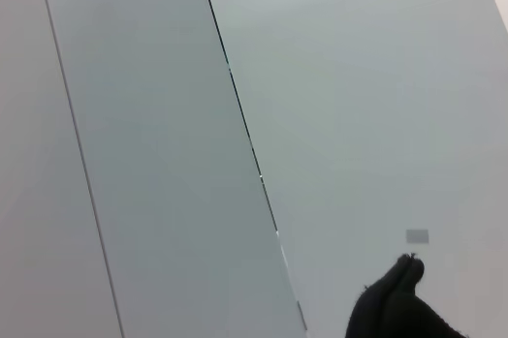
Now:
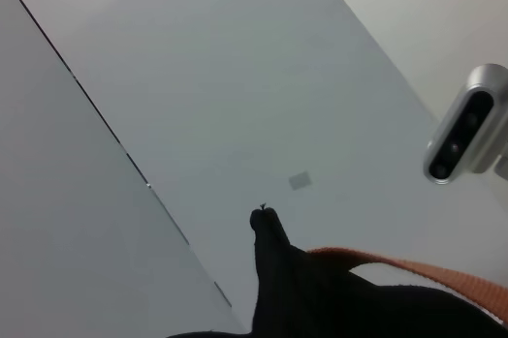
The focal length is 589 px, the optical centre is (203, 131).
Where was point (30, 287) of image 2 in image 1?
[149, 244]
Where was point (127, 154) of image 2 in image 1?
[254, 153]
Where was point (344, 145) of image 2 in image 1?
[476, 218]
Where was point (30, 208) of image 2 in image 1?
[166, 174]
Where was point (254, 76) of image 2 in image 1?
[405, 120]
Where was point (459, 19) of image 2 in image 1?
out of view
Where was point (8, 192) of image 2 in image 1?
[153, 152]
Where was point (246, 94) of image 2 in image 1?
[391, 135]
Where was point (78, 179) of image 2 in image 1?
[209, 161]
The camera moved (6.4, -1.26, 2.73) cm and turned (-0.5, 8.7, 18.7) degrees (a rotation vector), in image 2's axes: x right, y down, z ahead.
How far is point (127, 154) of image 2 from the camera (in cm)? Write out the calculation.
In image 1: (254, 153)
Lens distortion: small
Corrected for the turn = (254, 153) rotated by (0.5, -8.7, -18.7) degrees = (169, 145)
Disparity in x = 169 - 127 = 42 px
Pixels from centre = 169 - 203 = -34 px
Depth = (focal length · move right - pixels from centre · move ahead) / disparity = (589 · 6.4 - (-34) · 2.73) / 42 = (3769.6 - (-92.82)) / 42 = 3862.42 / 42 = 92.0 cm
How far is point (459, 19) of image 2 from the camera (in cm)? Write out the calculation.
In image 1: out of view, so can't triangulate
Depth ≈ 81.5 cm
